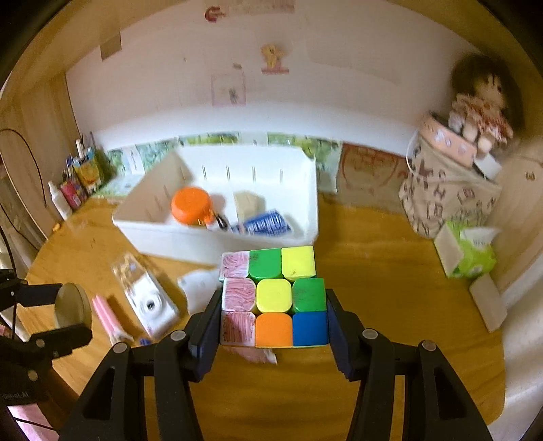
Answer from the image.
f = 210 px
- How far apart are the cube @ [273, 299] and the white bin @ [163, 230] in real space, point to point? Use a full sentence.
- Going straight from the cube @ [273, 299] to the white bin @ [163, 230] covers 0.211 m.
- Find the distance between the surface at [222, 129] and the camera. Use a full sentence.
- Seen from the camera, the surface at [222, 129] lies at a depth of 0.400 m.
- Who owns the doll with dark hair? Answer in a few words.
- Can't tell from the photo.
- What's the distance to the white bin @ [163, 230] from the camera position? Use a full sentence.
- The white bin @ [163, 230] appears at a camera distance of 0.249 m.
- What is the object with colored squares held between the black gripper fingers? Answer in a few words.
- A puzzle cube
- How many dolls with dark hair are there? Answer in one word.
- One
